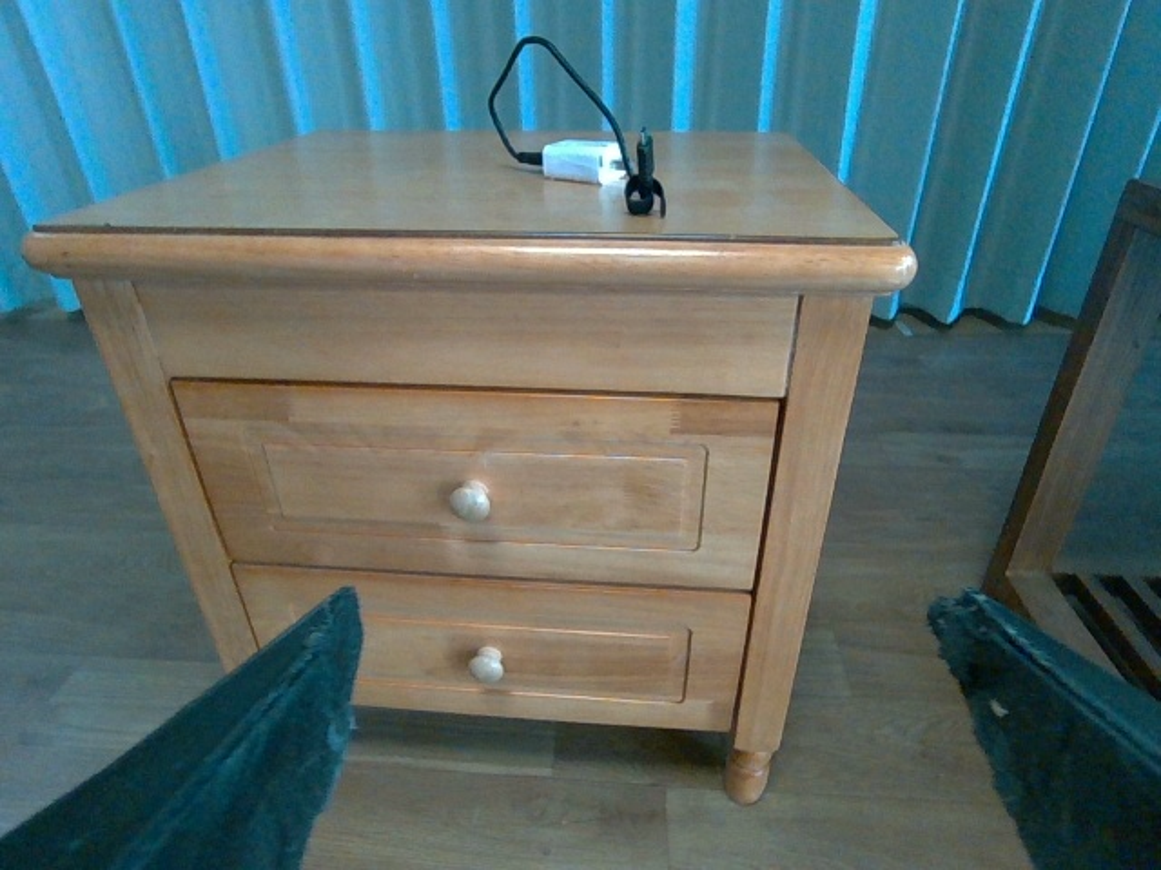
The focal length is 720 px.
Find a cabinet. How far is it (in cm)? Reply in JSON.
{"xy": [470, 361], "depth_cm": 41.3}
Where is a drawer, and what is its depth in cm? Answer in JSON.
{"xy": [474, 490], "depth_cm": 44.7}
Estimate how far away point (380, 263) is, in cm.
37.4
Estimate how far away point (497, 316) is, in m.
0.40
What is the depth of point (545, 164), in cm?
50.3
